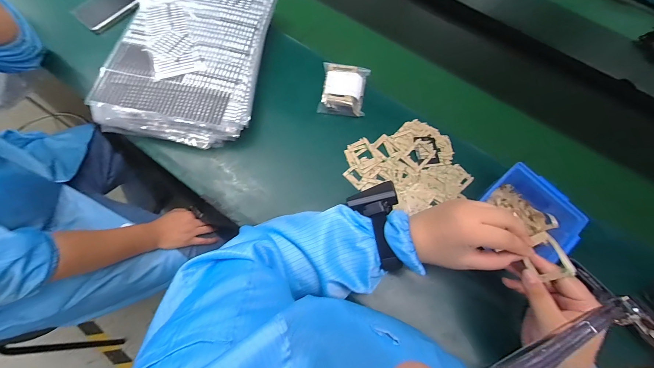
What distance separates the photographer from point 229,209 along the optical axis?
1.464 ft

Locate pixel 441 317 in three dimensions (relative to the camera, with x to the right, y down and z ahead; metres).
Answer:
(0.167, 0.194, 0.407)

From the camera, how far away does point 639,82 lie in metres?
0.622

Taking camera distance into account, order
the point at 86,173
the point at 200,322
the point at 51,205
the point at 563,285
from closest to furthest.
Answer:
the point at 200,322, the point at 563,285, the point at 51,205, the point at 86,173

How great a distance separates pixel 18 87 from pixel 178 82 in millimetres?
787

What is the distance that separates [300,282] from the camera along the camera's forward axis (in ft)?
1.167

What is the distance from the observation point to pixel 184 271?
1.038ft

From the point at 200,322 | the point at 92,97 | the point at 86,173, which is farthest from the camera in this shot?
the point at 86,173

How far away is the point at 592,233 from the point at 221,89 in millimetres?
637

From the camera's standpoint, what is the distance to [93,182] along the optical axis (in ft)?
2.217

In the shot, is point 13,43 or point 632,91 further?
point 632,91

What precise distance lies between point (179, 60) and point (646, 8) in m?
1.050

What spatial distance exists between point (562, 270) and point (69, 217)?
0.821m

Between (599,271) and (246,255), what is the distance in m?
0.517

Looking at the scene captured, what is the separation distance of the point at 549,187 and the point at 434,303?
0.240 meters

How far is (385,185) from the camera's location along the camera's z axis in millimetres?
395

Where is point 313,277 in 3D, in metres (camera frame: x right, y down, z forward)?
(-0.018, 0.118, 0.354)

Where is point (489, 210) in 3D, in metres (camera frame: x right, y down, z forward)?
(0.185, 0.030, 0.317)

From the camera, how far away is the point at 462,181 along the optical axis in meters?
0.482

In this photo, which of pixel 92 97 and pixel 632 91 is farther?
pixel 632 91

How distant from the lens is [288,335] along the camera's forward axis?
218 millimetres

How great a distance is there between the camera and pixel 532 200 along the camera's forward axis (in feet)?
1.449

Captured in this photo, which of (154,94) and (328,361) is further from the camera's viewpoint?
(154,94)
